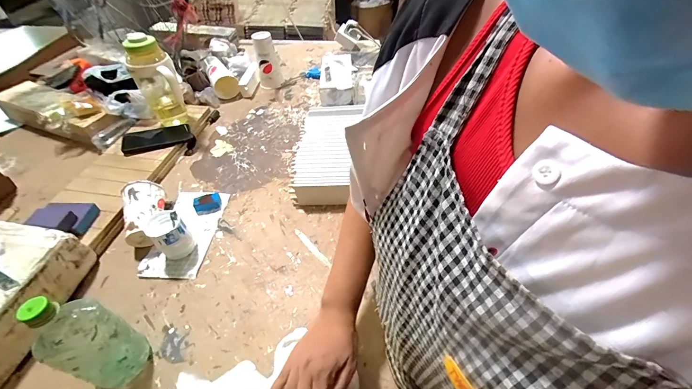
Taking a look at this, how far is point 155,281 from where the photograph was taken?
603mm

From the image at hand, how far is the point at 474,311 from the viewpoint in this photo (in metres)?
0.201

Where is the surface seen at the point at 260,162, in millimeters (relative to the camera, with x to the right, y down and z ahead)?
(-236, -88, 845)

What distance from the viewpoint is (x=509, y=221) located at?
0.592 ft

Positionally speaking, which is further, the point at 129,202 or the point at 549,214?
the point at 129,202

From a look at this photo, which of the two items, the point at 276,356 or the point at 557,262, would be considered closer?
the point at 557,262

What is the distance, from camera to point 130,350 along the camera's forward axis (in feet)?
1.564

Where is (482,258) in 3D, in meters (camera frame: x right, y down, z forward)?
(0.084, 0.039, 0.189)

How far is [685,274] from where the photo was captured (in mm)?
129

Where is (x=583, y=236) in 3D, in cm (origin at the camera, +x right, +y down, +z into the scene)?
(11.9, 2.1, 15.3)

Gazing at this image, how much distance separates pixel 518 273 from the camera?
0.183 metres

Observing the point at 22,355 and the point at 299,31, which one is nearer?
the point at 22,355

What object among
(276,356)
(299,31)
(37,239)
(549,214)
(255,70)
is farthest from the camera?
(299,31)

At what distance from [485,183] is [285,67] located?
47.97 inches

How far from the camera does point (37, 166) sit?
0.893 m

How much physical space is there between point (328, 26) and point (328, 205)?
1.717m

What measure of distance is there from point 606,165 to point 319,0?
246.8 centimetres

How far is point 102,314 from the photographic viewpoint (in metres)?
0.423

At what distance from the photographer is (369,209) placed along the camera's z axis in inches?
13.54

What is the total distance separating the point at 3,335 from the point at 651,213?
78.8 cm

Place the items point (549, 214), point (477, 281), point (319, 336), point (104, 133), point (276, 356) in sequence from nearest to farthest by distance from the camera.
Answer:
point (549, 214) < point (477, 281) < point (319, 336) < point (276, 356) < point (104, 133)

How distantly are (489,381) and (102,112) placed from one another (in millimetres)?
1163
